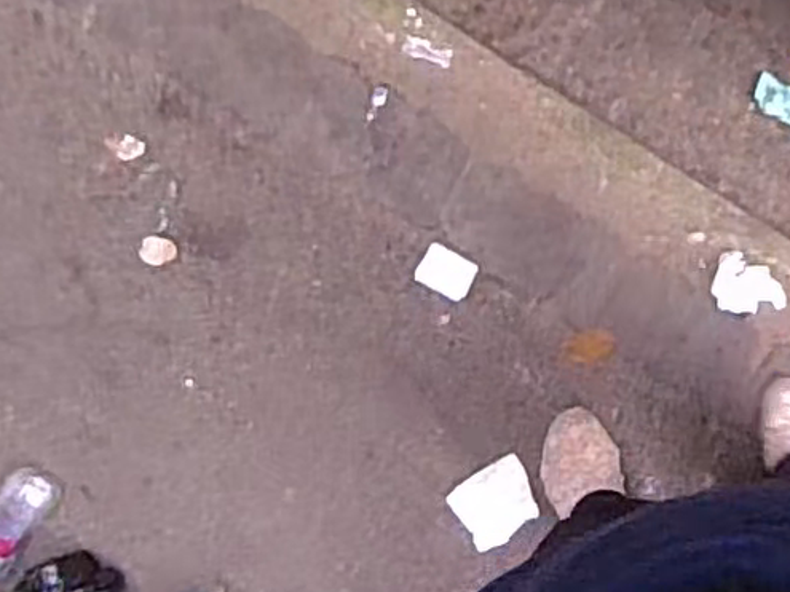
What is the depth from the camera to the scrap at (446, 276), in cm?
128.5
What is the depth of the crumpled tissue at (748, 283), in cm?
126.3
